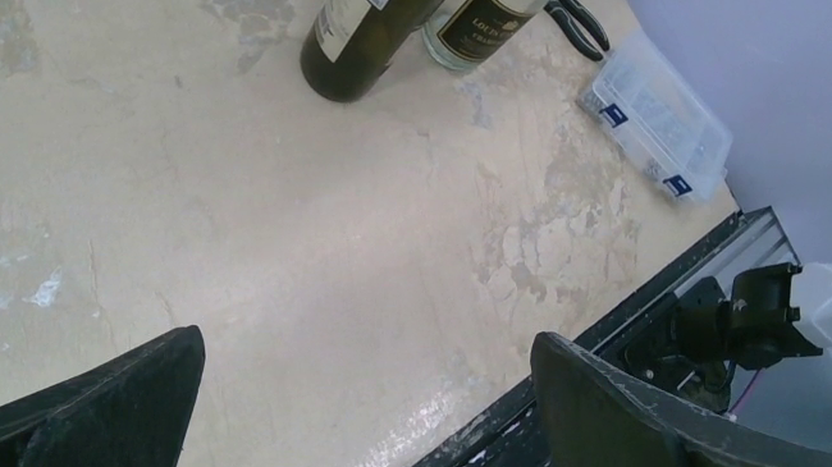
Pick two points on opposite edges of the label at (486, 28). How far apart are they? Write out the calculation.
Actual size ≈ 5.4 cm
Edge pixels: (462, 7), (503, 43)
Apparent size = √((503 − 462)² + (43 − 7)²) = 55 px
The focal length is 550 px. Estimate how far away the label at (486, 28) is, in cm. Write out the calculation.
Distance from the camera = focal length × actual size ÷ apparent size = 550 × 5.4 ÷ 55 = 54.0 cm
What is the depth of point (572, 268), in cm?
59.2
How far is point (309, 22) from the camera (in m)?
0.52
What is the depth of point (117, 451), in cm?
10.1
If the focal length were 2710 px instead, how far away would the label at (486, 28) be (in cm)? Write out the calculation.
Distance from the camera = focal length × actual size ÷ apparent size = 2710 × 5.4 ÷ 55 = 266.1 cm
